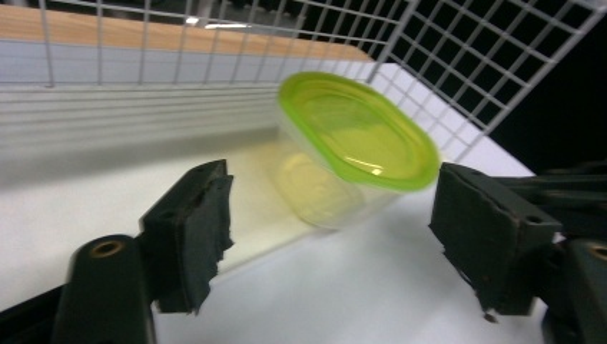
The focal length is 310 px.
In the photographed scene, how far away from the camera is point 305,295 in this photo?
0.18 metres

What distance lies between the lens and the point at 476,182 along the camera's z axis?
0.09m

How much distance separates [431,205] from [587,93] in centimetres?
38.8

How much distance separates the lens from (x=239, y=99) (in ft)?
0.86

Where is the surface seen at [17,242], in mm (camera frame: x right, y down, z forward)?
(-117, 29, 127)

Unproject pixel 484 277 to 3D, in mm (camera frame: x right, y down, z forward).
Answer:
(46, 27, 79)

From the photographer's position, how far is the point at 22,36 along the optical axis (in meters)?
0.23

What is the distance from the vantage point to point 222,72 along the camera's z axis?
287 millimetres

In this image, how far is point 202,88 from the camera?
0.832 feet

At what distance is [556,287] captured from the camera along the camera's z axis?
6.6cm

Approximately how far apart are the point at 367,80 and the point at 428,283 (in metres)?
0.27

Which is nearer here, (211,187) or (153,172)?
(211,187)

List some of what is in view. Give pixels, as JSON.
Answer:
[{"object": "tub", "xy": [358, 135]}]

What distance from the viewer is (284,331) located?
15.9 centimetres

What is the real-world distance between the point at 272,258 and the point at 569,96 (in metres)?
0.56

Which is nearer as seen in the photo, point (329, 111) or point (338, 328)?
point (338, 328)

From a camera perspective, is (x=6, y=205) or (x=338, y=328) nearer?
(x=6, y=205)

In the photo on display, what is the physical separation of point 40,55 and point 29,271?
177 mm
